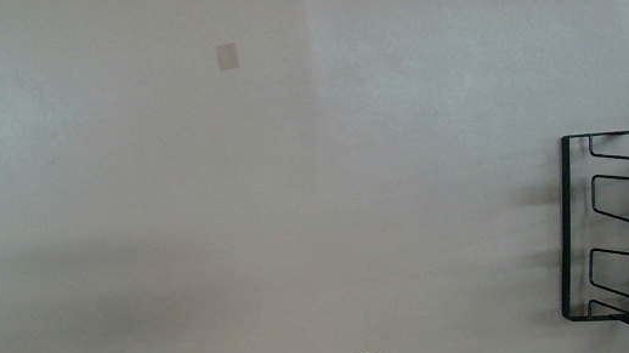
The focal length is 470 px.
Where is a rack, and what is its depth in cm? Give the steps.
Position in the image: (596, 159)
Endpoints: (596, 132), (596, 320)
Size in pixels = 320 - 132 = 188 px
True size ≈ 22.9 cm
Distance = focal length * true size / size in pixels = 470 * 22.9 / 188 = 57.2 cm
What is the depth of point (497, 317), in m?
0.578
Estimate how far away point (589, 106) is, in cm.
55.3
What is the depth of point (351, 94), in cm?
56.3
